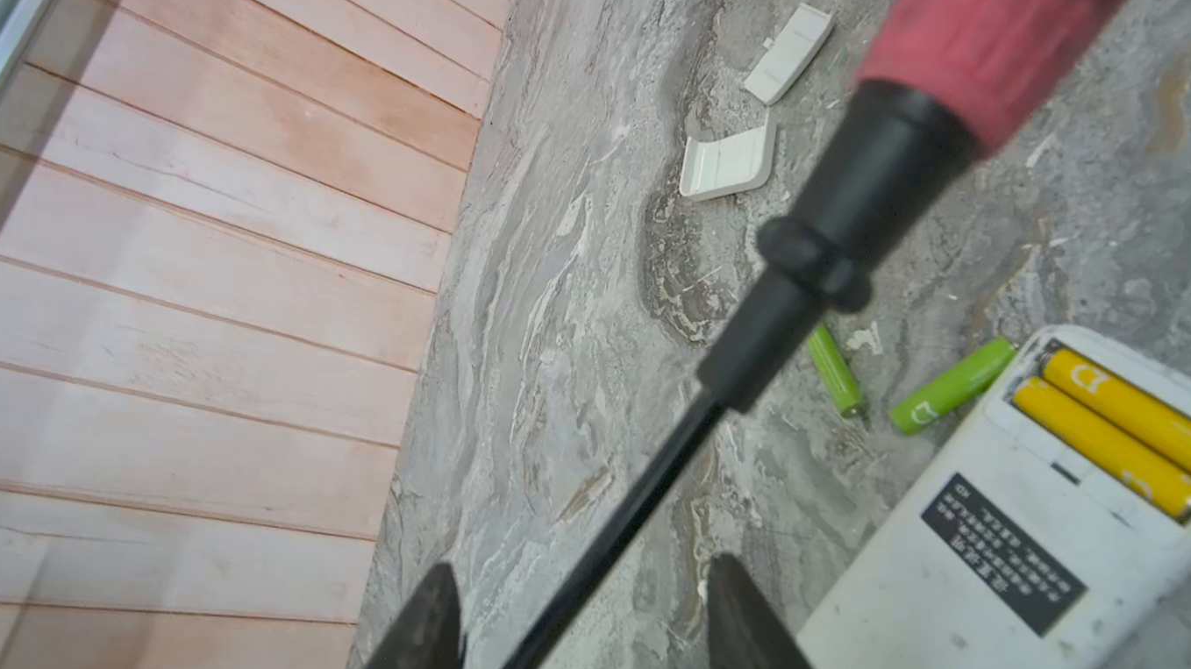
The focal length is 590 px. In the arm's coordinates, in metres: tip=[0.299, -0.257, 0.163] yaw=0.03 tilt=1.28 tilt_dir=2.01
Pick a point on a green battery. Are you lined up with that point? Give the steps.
Green battery: pixel (975, 373)
Spot straight below the gripper: (966, 631)
Gap right in the image ~ 0.023 m
Gap up in the image ~ 0.064 m
Image right, in the arm's axes = (cos(yaw), sin(yaw)) = (cos(0.03), sin(0.03)) = (1.000, 0.030)
Image up, in the arm's axes = (-sin(yaw), cos(yaw)) = (-0.030, 1.000)
Move = gap right * image right + gap up * image up = 0.023 * (1.000, 0.030) + 0.064 * (-0.030, 1.000) = (0.021, 0.065) m
Goal = tip + move = (0.299, -0.257) + (0.021, 0.065) = (0.320, -0.192) m
Length of the move = sqrt(0.021**2 + 0.065**2) = 0.068 m
Lined up (within 0.02 m)? 0.068 >= 0.02, so no
